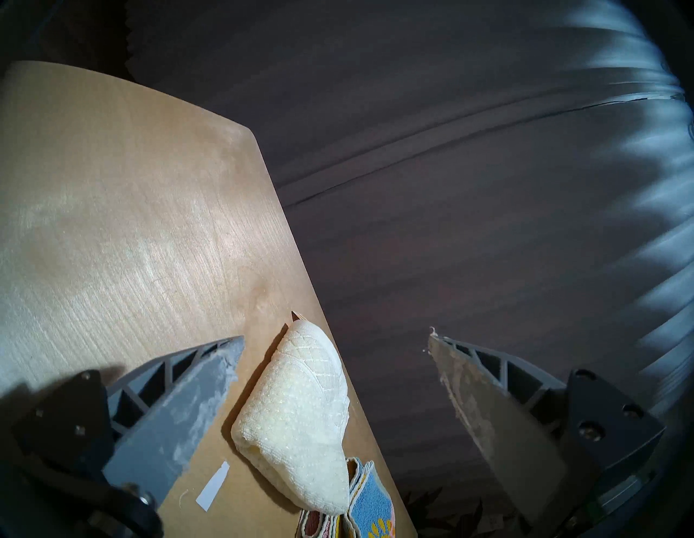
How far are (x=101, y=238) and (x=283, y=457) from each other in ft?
0.73

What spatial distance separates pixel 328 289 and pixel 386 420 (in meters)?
0.68

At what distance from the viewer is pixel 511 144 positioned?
0.84 meters

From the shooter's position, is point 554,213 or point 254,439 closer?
point 254,439

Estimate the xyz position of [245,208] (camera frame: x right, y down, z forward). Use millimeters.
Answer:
(-136, -83, 363)

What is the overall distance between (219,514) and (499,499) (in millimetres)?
1564

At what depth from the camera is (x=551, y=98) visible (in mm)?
773

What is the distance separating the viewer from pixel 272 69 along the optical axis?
0.90m

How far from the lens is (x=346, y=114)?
90.4 centimetres

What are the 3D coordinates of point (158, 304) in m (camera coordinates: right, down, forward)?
(-0.145, 0.029, 0.194)

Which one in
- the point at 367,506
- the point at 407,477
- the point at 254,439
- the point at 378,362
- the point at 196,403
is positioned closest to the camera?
the point at 196,403

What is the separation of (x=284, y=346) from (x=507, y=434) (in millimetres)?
274

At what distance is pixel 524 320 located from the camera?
3.167ft

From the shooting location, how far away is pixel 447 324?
3.354 ft

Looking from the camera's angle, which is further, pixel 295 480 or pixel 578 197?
pixel 578 197

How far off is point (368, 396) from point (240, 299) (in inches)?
41.40

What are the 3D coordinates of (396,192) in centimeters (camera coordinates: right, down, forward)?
(19.8, -27.4, 94.6)

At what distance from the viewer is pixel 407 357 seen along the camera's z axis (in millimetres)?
1083

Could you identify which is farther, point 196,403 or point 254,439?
point 254,439

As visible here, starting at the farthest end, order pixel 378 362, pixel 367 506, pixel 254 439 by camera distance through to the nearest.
pixel 378 362
pixel 367 506
pixel 254 439

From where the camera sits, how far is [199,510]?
0.16 m

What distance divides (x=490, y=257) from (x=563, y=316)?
1.329 feet

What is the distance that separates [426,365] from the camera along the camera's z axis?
1075 mm
